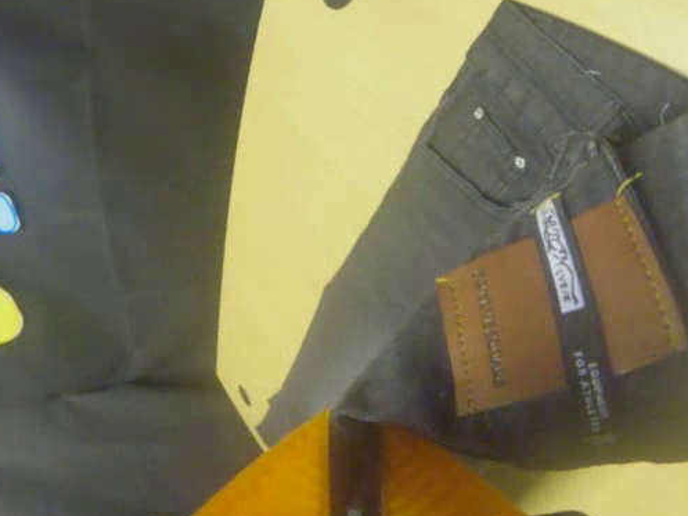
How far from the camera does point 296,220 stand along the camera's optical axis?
45.3cm

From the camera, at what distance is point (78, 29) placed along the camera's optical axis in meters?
0.465

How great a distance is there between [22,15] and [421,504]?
27.95 inches

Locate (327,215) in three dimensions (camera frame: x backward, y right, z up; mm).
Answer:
(-396, -15, 43)

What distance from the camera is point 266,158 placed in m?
0.487

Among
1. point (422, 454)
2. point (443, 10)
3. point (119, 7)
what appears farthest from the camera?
point (119, 7)

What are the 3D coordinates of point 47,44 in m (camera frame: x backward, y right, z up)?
(-0.458, -0.424, 0.330)

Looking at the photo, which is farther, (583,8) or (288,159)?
(288,159)

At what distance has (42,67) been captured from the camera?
0.477m

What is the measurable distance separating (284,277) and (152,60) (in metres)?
0.410

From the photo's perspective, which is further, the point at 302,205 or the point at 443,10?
the point at 302,205

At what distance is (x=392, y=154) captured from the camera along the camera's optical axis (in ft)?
0.985

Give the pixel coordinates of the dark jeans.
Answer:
[568,269]

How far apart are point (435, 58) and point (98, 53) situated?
521 mm

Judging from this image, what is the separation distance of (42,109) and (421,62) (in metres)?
0.581

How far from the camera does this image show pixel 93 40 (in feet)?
1.603

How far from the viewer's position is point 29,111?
515 mm

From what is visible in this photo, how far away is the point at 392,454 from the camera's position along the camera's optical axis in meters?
0.116
